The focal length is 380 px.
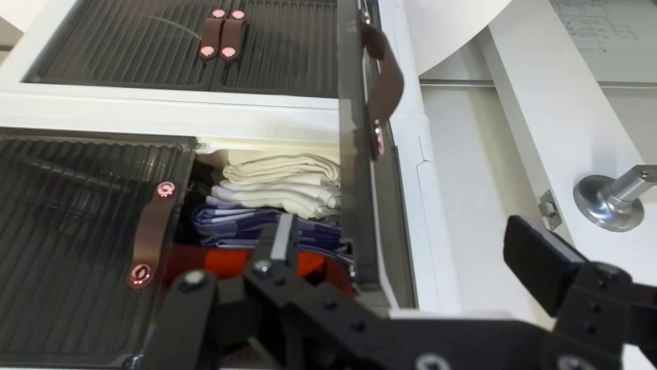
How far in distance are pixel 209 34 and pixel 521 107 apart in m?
0.516

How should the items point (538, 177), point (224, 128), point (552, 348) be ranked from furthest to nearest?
point (538, 177), point (224, 128), point (552, 348)

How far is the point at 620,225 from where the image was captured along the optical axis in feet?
1.690

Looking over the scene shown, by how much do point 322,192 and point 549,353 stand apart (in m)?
0.328

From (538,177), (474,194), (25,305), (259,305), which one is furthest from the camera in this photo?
(474,194)

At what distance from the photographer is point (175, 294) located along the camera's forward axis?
0.102 m

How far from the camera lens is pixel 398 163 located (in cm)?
36.0

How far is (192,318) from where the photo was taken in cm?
9.3

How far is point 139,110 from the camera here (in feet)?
1.211

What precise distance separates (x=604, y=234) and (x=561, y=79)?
323 mm

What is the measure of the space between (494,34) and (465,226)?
402 millimetres

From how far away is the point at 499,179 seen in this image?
2.414ft

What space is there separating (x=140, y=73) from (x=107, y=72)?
0.115ft

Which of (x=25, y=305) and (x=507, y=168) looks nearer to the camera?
(x=25, y=305)

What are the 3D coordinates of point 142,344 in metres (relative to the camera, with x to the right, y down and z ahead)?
(-0.126, 0.108, 0.256)

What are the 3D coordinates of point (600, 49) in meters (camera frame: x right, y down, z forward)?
(0.675, -0.338, 0.935)

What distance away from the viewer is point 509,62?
0.716m

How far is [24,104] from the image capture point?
1.198ft

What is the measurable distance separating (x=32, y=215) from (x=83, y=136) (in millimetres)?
82

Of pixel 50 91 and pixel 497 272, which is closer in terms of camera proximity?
pixel 50 91

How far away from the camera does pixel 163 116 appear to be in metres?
0.367

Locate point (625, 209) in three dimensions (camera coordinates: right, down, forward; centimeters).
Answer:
(41.2, 3.3, 52.1)

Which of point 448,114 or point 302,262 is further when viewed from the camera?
point 448,114
